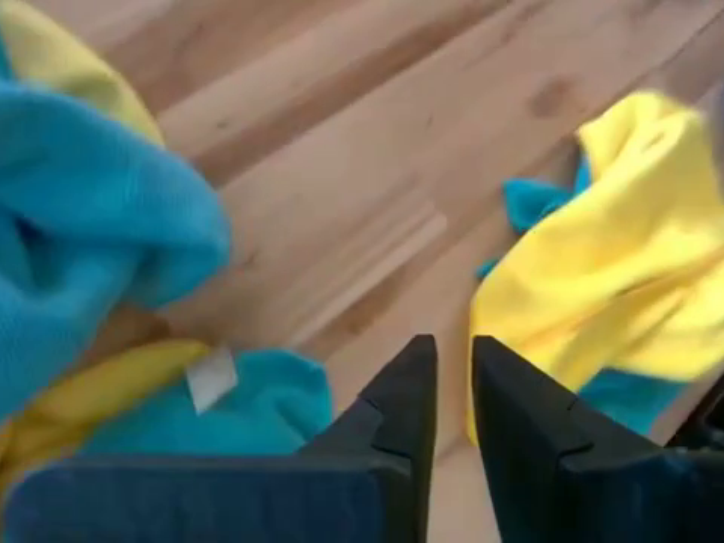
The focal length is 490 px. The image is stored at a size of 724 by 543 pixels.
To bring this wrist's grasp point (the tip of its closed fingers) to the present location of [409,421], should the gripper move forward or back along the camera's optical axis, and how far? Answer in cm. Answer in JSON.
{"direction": "back", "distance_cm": 4.2}

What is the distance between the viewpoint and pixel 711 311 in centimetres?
26.6

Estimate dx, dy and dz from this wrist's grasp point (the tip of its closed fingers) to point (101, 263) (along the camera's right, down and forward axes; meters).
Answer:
(-0.113, -0.023, 0.074)

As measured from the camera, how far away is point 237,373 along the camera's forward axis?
23.3 cm

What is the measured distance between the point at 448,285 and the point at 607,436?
9.00 inches

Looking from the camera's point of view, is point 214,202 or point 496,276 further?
point 496,276

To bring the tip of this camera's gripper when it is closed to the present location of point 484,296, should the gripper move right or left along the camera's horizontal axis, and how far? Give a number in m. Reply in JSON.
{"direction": "right", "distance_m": 0.048}

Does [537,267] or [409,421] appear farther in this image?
[537,267]

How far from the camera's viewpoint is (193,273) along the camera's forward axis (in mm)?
212

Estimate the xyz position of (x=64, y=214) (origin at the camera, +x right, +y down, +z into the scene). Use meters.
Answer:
(-0.098, -0.019, 0.172)

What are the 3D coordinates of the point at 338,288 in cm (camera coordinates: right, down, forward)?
(-1.2, 0.9, 26.8)

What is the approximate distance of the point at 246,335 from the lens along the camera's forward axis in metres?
0.255

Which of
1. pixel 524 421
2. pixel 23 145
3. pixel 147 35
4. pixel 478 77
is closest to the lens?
pixel 524 421

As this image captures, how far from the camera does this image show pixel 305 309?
263mm

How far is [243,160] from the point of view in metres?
0.256

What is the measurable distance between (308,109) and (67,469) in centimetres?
24.9

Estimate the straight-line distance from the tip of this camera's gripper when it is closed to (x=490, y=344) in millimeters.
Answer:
14

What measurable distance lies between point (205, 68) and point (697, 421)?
0.393 metres

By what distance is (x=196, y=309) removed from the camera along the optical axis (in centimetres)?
24.9

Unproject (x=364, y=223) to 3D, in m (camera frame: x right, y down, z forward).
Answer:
(0.002, -0.026, 0.273)

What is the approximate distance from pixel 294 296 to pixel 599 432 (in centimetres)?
21.2

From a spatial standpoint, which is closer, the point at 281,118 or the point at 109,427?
the point at 109,427

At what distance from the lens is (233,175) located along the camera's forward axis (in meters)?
0.254

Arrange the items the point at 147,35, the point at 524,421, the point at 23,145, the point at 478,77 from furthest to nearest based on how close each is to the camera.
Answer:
the point at 478,77, the point at 147,35, the point at 23,145, the point at 524,421

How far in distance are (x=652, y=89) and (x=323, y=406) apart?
12.36 inches

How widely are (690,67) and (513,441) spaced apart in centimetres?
39.5

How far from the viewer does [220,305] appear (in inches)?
9.91
